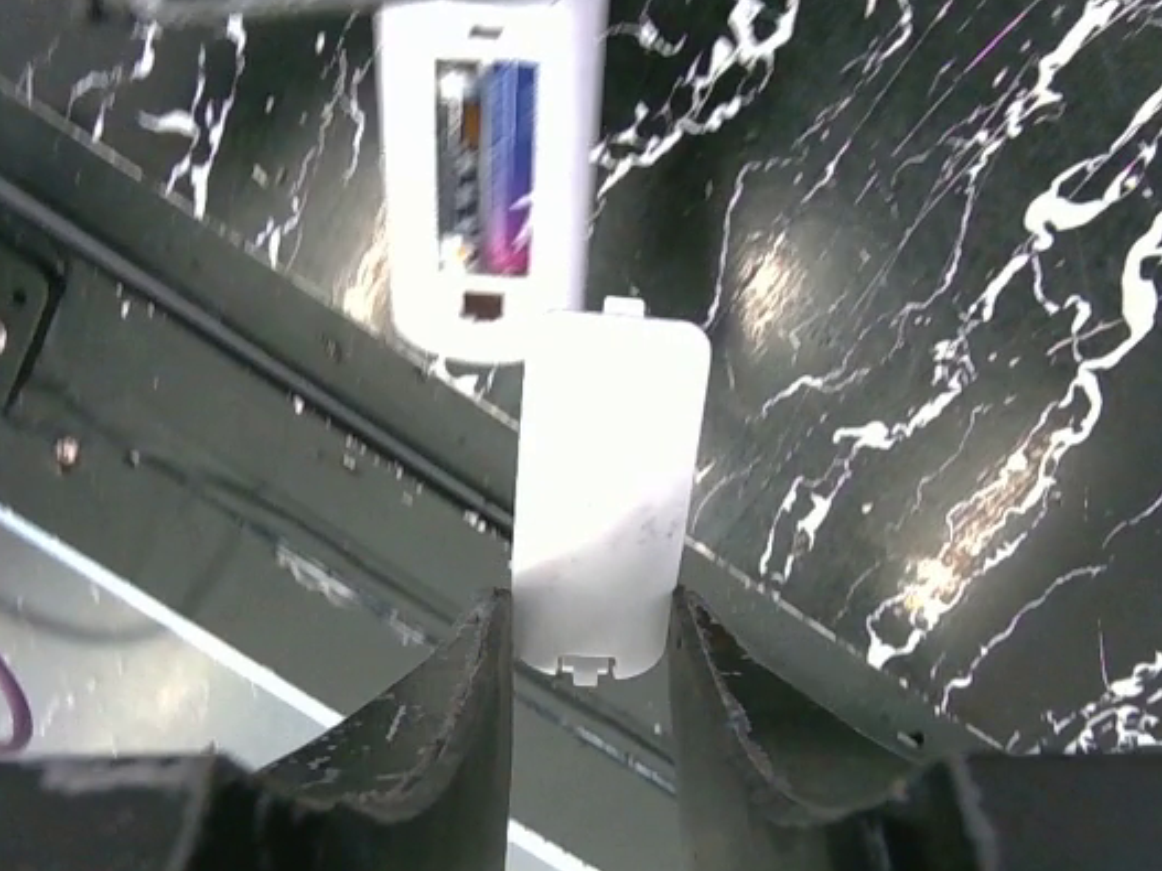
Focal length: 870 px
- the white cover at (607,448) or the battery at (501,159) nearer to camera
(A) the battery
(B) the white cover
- (B) the white cover
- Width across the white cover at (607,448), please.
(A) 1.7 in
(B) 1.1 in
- (B) 1.1 in
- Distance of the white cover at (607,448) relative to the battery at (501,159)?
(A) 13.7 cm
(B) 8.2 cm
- (B) 8.2 cm
